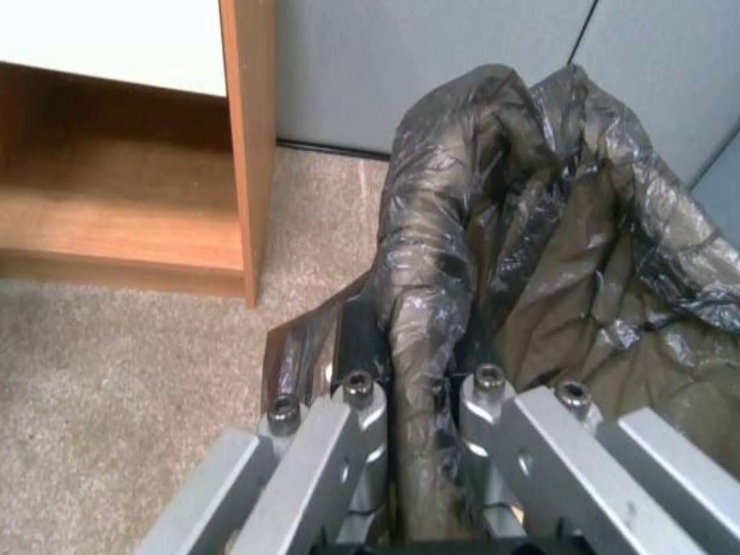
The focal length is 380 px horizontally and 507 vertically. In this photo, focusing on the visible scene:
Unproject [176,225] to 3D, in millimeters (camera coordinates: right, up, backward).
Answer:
(-298, 60, -596)

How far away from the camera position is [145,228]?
583mm

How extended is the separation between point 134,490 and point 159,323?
7.44 inches

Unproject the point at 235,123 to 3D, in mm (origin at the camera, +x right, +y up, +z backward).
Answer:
(-133, 115, -385)

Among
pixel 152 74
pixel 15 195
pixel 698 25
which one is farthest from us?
pixel 698 25

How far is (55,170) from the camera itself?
0.60 meters

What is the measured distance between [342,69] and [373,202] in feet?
0.65

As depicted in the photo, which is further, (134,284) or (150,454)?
(134,284)

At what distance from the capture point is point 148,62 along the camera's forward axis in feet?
1.14

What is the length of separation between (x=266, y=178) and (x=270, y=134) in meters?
0.07

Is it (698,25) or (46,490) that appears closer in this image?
(46,490)

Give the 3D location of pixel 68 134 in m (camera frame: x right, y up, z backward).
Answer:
(-0.503, 0.180, -0.641)

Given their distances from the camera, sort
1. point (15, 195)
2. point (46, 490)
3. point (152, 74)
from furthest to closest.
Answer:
point (15, 195) → point (46, 490) → point (152, 74)

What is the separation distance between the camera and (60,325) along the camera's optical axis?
551 millimetres

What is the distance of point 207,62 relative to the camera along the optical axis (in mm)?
349

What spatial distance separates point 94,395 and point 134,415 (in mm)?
58

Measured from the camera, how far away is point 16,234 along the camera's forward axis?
1.751 feet

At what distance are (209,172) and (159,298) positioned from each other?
0.18 m

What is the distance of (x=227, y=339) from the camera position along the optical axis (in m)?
0.59

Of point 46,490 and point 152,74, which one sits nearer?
point 152,74

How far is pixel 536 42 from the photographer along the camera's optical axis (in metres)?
0.71

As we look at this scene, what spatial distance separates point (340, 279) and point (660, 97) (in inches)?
27.97

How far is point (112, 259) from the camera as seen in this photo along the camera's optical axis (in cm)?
55.0
